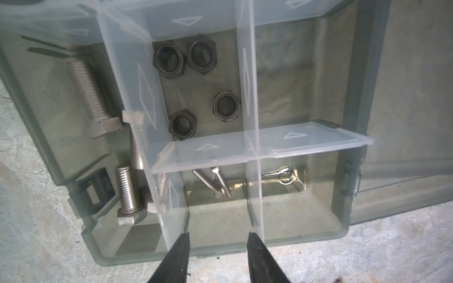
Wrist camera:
(1) How much more forward travel do the fingers need to be level with the organiser case at (343, 231)? No need to be exact. Answer in a sentence.
Solution: In the gripper's forward direction, the gap from the tips to the organiser case at (343, 231) measures 2 cm.
(2) Where is the organiser case at (343, 231) left-right relative to the gripper fingers, and how far? No need to be exact. Answer in a sentence.
Solution: To be in line with the organiser case at (343, 231), the fingertips should slide 9 cm to the right.
